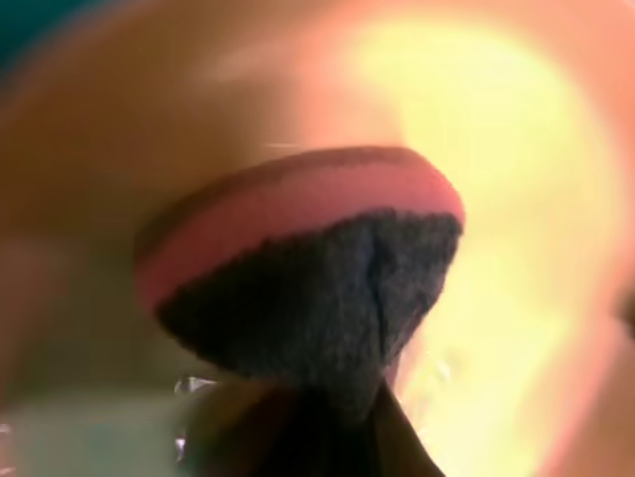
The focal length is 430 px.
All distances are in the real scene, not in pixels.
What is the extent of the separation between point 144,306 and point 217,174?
0.031 metres

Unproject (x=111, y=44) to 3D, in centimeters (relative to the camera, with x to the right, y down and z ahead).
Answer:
(-3.4, -3.2, 7.2)

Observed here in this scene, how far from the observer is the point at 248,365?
0.088 meters

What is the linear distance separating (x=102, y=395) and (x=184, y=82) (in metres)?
0.066

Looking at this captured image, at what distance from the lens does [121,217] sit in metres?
0.083

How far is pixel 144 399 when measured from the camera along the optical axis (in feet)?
0.314

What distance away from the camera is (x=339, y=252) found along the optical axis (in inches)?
3.28

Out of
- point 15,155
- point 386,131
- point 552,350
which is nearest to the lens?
point 15,155

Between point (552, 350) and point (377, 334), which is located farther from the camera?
point (552, 350)

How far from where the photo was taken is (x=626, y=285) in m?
0.120

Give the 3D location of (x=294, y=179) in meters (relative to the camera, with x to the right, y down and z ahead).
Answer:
(-0.004, -0.012, 0.085)

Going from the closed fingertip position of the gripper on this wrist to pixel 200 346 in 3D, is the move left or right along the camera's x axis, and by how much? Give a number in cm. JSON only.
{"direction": "left", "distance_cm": 2.9}

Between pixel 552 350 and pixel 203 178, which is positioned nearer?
pixel 203 178

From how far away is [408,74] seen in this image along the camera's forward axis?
9.0cm

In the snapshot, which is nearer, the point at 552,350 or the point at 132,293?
the point at 132,293

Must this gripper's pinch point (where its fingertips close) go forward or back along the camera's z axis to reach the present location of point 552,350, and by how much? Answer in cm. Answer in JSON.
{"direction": "forward", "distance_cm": 2.9}

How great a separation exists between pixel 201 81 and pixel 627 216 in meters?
0.121

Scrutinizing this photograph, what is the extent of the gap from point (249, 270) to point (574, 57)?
0.300ft

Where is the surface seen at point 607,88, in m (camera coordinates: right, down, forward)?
(0.075, -0.039, 0.105)

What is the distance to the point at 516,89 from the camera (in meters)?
0.099

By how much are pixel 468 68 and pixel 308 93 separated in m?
0.037

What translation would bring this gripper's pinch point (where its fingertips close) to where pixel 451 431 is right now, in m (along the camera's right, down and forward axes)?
(0.034, 0.023, 0.029)

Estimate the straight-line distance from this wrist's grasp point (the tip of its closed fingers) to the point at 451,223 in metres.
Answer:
0.045

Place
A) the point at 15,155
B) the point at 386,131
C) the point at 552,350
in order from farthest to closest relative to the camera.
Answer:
the point at 552,350, the point at 386,131, the point at 15,155

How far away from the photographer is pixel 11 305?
81mm

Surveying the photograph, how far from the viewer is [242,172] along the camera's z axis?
8.6 cm
